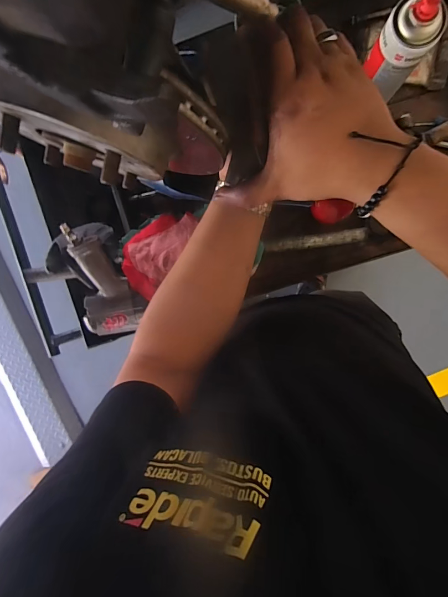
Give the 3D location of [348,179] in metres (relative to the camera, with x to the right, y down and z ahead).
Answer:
(0.092, -0.089, 0.247)

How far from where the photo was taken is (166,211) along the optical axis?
2.001ft

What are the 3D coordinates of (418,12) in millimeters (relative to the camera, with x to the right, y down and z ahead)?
(221, -326, 377)

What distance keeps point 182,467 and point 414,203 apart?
9.61 inches

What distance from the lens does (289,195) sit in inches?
10.66

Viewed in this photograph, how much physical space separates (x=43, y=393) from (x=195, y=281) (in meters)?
1.504

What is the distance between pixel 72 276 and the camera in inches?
23.28

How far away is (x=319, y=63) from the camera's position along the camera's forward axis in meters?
0.232

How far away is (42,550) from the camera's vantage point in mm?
266

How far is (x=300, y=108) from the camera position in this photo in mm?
235

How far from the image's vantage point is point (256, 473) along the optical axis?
21.7cm

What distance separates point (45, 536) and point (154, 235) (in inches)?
17.25

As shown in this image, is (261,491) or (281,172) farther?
(281,172)

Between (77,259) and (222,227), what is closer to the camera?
(222,227)

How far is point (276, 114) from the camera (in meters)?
0.244

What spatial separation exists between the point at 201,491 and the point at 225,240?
0.250m

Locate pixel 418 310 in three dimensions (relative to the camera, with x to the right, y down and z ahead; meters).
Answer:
(0.681, 0.043, 1.156)

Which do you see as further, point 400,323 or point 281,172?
point 400,323

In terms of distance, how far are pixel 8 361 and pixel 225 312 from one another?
1586 mm

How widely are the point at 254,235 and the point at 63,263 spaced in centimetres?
36.9

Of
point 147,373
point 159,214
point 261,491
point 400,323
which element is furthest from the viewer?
point 400,323

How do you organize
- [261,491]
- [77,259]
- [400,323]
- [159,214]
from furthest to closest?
[400,323]
[159,214]
[77,259]
[261,491]

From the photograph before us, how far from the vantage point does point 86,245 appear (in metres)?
0.530
